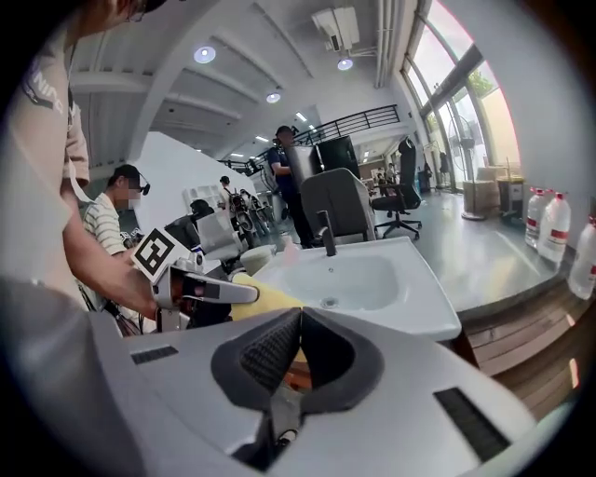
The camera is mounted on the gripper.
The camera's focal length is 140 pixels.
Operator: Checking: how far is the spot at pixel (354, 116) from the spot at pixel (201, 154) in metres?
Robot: About 5.57 m.
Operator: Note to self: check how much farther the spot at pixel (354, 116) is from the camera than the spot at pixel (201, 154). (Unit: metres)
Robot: About 1.01 m.
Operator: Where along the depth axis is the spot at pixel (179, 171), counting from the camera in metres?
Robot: About 2.59 m.
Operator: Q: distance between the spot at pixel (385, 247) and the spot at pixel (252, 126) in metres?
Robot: About 7.17 m.
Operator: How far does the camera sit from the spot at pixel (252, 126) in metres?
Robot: About 5.01 m.
